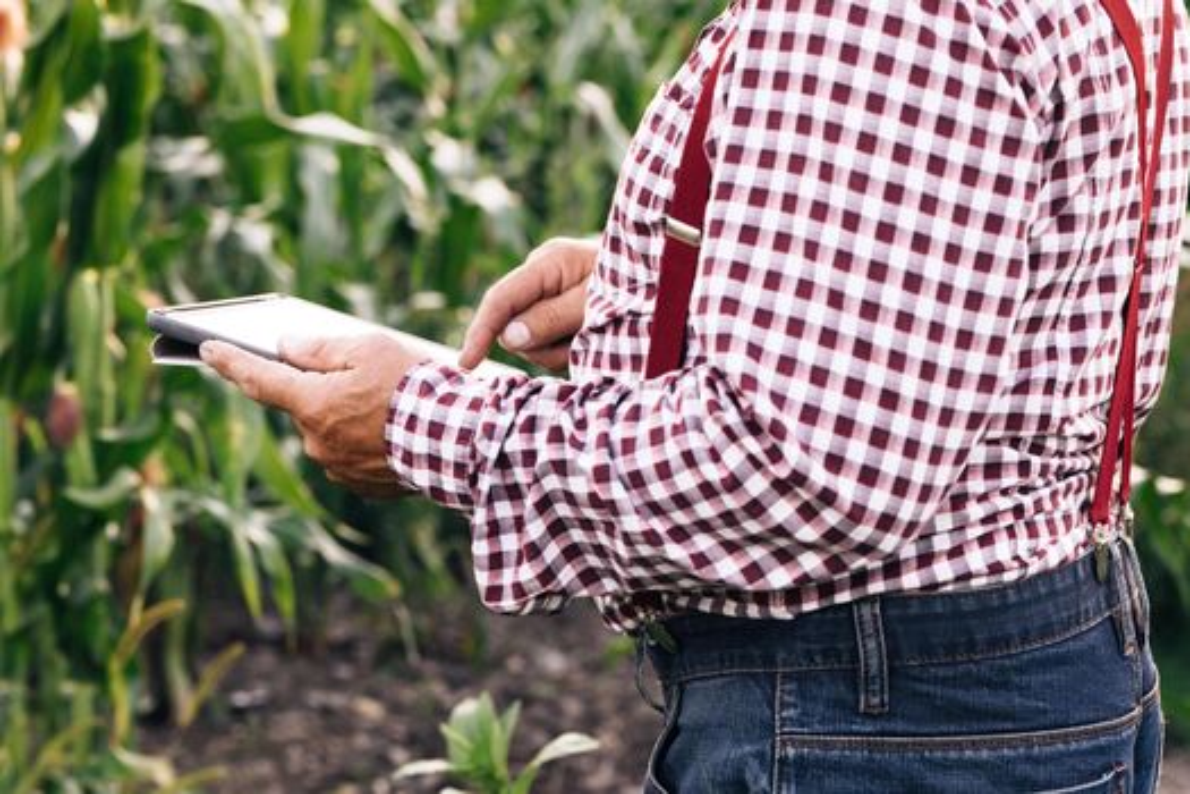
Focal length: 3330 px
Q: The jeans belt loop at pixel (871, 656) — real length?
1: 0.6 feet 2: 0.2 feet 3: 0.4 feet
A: 2
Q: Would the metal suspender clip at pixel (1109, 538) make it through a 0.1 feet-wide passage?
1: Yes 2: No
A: 1
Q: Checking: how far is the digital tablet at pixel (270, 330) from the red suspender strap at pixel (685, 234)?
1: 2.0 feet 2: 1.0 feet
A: 2
